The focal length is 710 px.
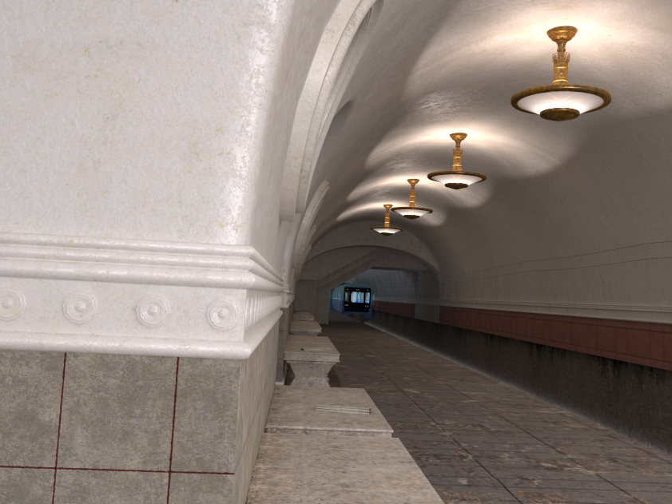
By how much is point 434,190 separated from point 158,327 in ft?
54.7

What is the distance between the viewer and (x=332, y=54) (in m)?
2.78

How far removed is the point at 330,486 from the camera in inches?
91.7

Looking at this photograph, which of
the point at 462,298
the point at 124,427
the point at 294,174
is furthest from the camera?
the point at 462,298

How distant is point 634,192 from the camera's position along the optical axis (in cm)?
1040

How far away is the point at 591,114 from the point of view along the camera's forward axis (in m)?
9.48

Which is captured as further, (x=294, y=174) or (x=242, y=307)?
(x=294, y=174)

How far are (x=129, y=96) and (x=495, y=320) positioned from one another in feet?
61.0

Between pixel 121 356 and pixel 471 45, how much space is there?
6537 mm

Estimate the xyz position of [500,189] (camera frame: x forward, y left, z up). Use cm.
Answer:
(1500, -351, 133)

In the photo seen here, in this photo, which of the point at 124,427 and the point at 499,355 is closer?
the point at 124,427

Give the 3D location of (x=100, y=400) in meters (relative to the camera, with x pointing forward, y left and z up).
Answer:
(1.62, 0.53, -0.33)

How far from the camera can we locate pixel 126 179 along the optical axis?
1.66 m

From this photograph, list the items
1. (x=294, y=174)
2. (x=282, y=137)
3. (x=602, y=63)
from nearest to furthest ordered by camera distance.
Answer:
(x=282, y=137) → (x=294, y=174) → (x=602, y=63)

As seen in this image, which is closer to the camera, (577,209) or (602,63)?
(602,63)

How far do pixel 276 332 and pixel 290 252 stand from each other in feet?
11.1

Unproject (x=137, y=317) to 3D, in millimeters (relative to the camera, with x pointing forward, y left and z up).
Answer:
(1631, 451, -149)

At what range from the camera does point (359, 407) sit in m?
3.83

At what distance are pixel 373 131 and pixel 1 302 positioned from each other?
8.20 m

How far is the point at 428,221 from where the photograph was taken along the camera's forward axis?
888 inches

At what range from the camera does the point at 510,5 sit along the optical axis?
6.44 metres

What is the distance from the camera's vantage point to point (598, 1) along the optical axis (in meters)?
6.54

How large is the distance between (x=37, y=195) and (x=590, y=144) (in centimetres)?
992
